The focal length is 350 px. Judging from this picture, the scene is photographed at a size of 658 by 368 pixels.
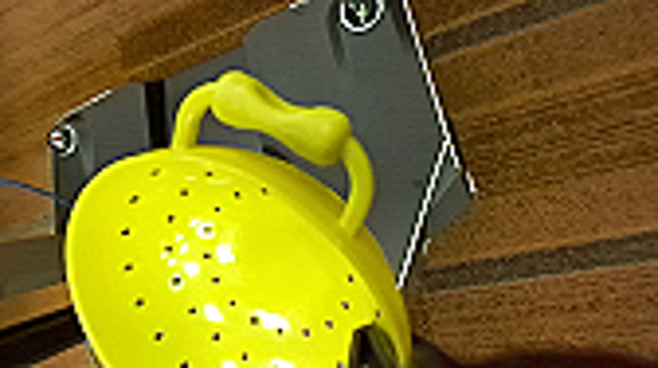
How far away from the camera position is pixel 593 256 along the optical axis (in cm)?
61.4

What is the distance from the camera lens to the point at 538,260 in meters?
0.638

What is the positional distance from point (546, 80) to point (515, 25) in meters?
0.118

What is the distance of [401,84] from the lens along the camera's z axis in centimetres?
41.5

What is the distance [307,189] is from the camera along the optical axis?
137mm

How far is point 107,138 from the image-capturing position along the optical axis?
58.7cm

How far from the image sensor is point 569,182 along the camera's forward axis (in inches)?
24.65

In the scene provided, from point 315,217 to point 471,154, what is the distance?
613mm

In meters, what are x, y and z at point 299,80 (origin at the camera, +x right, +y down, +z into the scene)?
(-0.037, -0.136, 0.463)

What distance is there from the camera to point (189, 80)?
0.589 m

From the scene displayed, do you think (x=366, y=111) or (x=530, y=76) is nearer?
(x=366, y=111)

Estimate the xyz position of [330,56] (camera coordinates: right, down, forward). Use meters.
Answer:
(0.004, -0.162, 0.450)

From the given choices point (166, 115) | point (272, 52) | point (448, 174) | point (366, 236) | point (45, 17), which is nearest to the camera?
point (366, 236)

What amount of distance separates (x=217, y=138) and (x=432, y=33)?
463 mm

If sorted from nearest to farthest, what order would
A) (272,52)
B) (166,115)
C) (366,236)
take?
1. (366,236)
2. (272,52)
3. (166,115)

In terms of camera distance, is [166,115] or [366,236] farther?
[166,115]

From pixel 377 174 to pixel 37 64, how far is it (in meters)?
1.152

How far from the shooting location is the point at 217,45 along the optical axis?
0.847m

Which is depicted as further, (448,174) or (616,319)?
(616,319)

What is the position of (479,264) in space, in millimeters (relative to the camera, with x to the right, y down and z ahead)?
(285, 151, 665)

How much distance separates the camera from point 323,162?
126 mm

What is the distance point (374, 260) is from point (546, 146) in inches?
24.99

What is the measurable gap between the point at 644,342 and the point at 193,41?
109.4 cm
